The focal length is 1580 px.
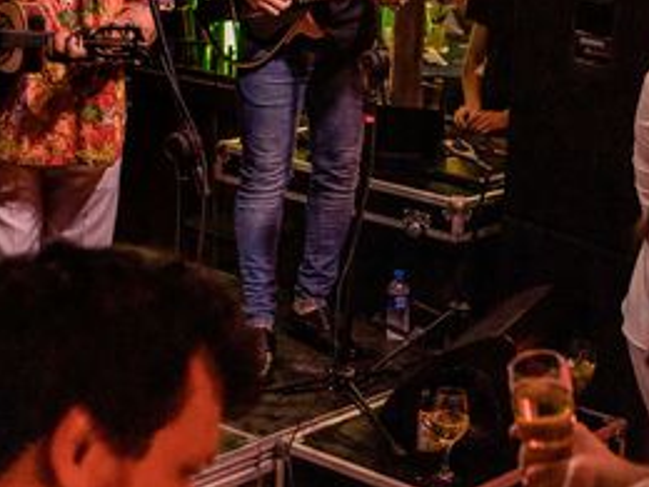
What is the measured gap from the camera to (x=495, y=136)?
6152 mm

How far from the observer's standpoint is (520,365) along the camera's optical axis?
2228mm

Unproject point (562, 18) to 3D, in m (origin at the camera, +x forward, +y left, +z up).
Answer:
(4.97, -0.76, 0.71)

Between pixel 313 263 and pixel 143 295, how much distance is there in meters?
3.96

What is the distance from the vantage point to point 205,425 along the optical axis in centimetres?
149

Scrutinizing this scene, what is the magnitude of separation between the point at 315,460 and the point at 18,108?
4.20 feet

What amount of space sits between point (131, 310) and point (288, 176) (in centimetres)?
384

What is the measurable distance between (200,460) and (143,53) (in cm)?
295

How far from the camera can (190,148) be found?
14.4 feet

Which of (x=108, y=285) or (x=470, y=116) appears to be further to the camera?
(x=470, y=116)

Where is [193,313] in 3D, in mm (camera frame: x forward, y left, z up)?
(1466, 120, -64)

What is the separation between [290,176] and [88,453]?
4.22 meters

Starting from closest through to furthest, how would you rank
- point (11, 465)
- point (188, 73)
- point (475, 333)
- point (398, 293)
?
point (11, 465), point (475, 333), point (398, 293), point (188, 73)

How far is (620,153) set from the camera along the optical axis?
4.79m

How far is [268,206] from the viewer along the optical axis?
5.18 meters

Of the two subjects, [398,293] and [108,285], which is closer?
[108,285]

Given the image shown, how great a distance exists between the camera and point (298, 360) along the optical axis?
5268mm

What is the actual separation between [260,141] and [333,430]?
3.41 feet

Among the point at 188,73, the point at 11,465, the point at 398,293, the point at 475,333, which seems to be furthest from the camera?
the point at 188,73

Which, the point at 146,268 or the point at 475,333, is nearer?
the point at 146,268

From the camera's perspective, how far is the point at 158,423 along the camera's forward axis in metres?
1.42

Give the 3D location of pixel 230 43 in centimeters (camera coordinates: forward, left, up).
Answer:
(706, 41, 89)

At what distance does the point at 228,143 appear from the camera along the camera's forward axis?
5.99 metres
